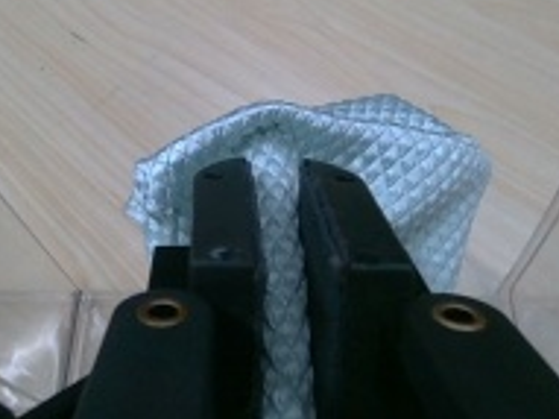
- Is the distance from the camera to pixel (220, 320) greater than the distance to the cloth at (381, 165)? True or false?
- False
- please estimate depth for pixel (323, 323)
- 8.3 centimetres
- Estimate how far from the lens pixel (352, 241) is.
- 7.8 centimetres
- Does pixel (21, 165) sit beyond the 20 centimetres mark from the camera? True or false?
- True
